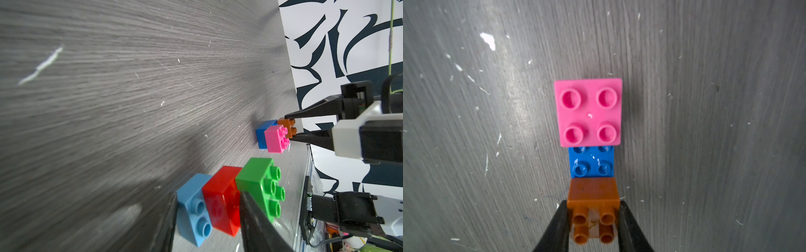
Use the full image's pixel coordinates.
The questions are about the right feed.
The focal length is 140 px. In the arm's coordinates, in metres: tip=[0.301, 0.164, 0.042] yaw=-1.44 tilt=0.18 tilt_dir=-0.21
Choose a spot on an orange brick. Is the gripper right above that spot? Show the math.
Orange brick: at (592, 188)
Going straight down, the gripper lands at: (599, 207)
Gap right in the image: about -0.005 m
Gap up in the image: about 0.017 m
Image right, in the arm's axes = (cos(yaw), sin(yaw)) = (cos(-1.44), sin(-1.44)) = (0.130, -0.991)
Image up, in the arm's axes = (-sin(yaw), cos(yaw)) = (0.991, 0.130)
Move = gap right * image right + gap up * image up = -0.005 * (0.130, -0.991) + 0.017 * (0.991, 0.130) = (0.016, 0.007) m
New position = tip + move = (0.301, 0.164) + (0.016, 0.007) = (0.317, 0.171) m
Distance to move = sqrt(0.016^2 + 0.007^2) = 0.017 m
Lined up (within 0.02 m)? 0.017 < 0.02, so yes
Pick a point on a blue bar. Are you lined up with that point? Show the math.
Blue bar: at (591, 162)
Going straight down, the gripper lands at: (599, 207)
Gap right in the image: about -0.005 m
Gap up in the image: about 0.029 m
Image right, in the arm's axes = (cos(yaw), sin(yaw)) = (cos(-1.44), sin(-1.44)) = (0.130, -0.991)
Image up, in the arm's axes = (-sin(yaw), cos(yaw)) = (0.991, 0.130)
Move = gap right * image right + gap up * image up = -0.005 * (0.130, -0.991) + 0.029 * (0.991, 0.130) = (0.028, 0.009) m
New position = tip + move = (0.301, 0.164) + (0.028, 0.009) = (0.329, 0.173) m
Distance to move = sqrt(0.028^2 + 0.009^2) = 0.029 m
Lined up (within 0.02 m)? 0.029 >= 0.02, so no
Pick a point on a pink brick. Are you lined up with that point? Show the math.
Pink brick: at (588, 113)
Going straight down, the gripper lands at: (599, 207)
Gap right in the image: about -0.006 m
Gap up in the image: about 0.062 m
Image right, in the arm's axes = (cos(yaw), sin(yaw)) = (cos(-1.44), sin(-1.44)) = (0.130, -0.991)
Image up, in the arm's axes = (-sin(yaw), cos(yaw)) = (0.991, 0.130)
Move = gap right * image right + gap up * image up = -0.006 * (0.130, -0.991) + 0.062 * (0.991, 0.130) = (0.061, 0.014) m
New position = tip + move = (0.301, 0.164) + (0.061, 0.014) = (0.362, 0.178) m
Distance to move = sqrt(0.061^2 + 0.014^2) = 0.063 m
Lined up (within 0.02 m)? 0.063 >= 0.02, so no
